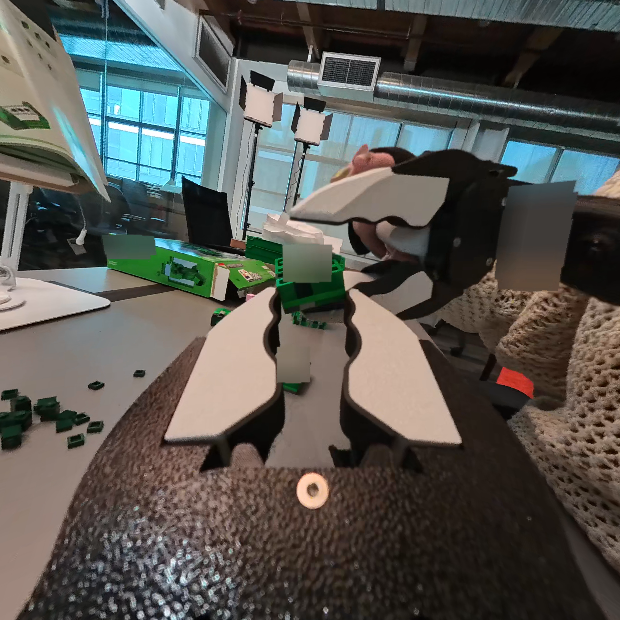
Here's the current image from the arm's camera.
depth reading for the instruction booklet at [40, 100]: 0.280 meters
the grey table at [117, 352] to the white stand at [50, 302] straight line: 0.166 meters
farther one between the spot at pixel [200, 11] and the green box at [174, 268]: the spot at pixel [200, 11]
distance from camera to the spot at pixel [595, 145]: 3.308 meters
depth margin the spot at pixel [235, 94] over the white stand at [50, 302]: 3.474 meters
